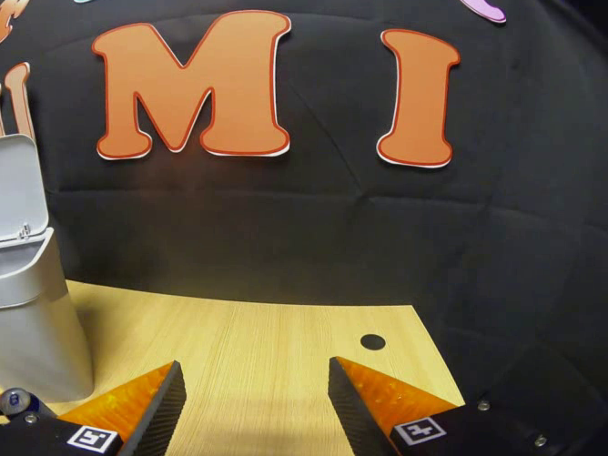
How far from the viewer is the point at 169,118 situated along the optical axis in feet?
1.564

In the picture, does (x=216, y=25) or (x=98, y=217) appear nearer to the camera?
(x=216, y=25)

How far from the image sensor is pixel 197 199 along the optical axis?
0.565 metres

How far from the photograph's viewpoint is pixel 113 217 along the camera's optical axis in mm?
560

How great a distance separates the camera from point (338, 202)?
58.8 centimetres

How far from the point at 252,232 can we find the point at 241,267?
0.341ft

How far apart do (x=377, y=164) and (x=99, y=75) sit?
598 mm

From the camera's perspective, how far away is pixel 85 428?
5.1cm

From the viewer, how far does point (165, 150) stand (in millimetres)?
510

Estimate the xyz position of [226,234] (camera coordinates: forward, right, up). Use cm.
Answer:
(60.9, -16.3, -1.5)

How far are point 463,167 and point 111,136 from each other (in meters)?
0.732

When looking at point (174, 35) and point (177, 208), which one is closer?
point (174, 35)

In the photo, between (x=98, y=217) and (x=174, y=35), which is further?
(x=98, y=217)

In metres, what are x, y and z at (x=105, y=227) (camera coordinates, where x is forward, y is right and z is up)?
(0.569, -0.452, 0.007)

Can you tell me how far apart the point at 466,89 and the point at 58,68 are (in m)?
0.869

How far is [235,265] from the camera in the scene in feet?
2.131

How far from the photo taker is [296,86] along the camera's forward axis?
1.548 feet

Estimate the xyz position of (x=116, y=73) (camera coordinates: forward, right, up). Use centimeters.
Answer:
(41.7, -34.2, 35.5)

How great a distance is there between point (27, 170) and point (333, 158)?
0.573 meters

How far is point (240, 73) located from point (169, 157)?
0.228m

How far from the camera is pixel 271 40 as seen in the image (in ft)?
1.392
